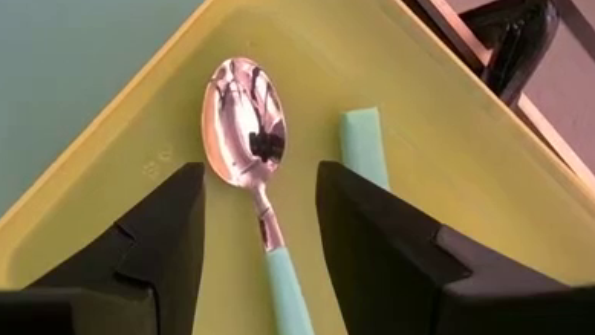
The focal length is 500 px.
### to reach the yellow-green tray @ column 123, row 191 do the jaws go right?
No

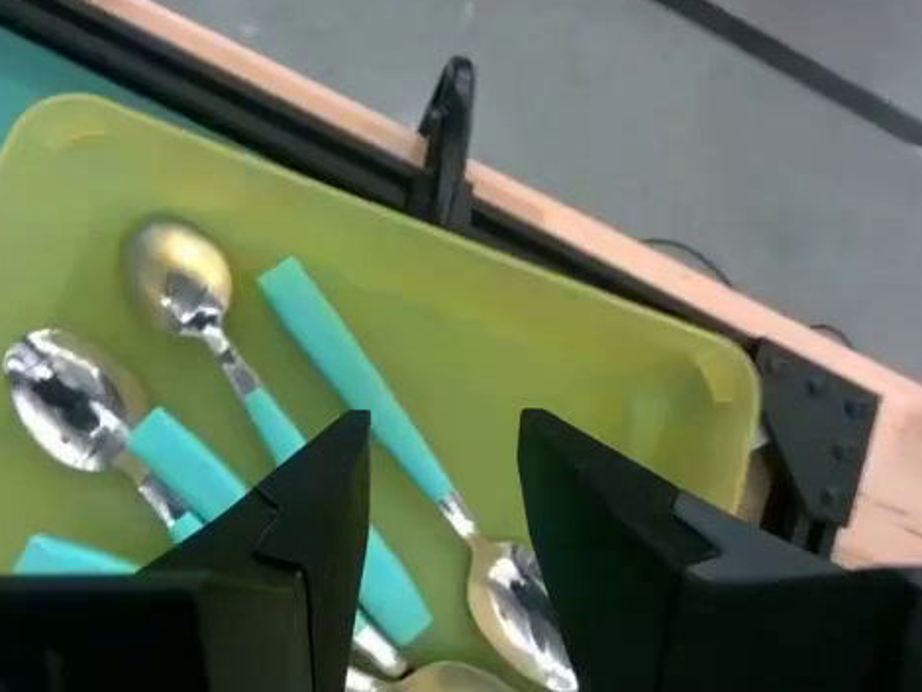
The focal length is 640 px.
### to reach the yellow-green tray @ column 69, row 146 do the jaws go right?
No

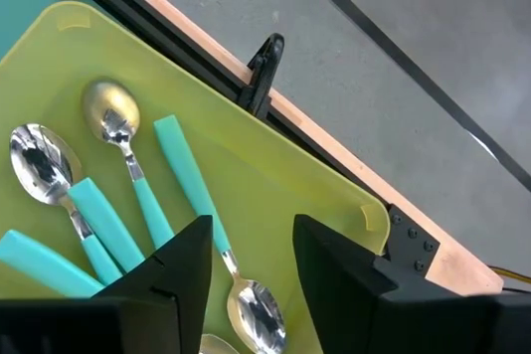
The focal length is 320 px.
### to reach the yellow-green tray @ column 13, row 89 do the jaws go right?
No

